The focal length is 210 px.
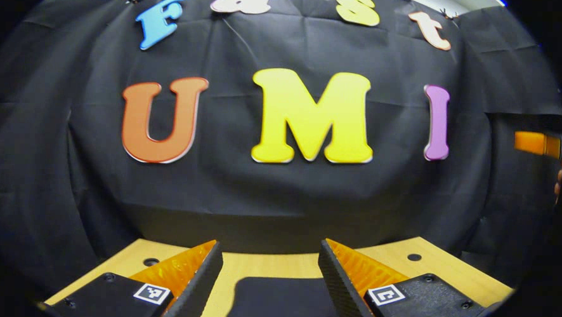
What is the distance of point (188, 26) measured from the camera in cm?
50.3

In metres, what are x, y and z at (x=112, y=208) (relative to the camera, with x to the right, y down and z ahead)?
(-0.622, 0.208, 0.537)

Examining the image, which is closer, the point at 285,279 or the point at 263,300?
the point at 263,300

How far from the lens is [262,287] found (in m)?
0.405

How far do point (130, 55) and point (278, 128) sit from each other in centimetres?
64.3

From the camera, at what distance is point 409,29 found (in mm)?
550

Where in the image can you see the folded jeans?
(283, 316)

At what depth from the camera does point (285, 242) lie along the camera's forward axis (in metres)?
0.578

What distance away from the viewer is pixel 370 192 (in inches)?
22.16

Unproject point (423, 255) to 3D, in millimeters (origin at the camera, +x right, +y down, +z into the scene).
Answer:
(481, 365, 481)

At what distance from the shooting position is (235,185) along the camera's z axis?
534mm

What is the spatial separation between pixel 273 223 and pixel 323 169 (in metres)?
0.223

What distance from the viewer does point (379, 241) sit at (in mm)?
606

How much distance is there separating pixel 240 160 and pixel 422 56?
0.794 meters

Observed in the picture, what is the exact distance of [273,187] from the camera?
0.540 meters

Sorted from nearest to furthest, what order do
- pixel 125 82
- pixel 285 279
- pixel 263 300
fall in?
pixel 263 300 < pixel 285 279 < pixel 125 82

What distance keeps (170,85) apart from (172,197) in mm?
389

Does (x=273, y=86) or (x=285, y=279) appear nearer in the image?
(x=285, y=279)
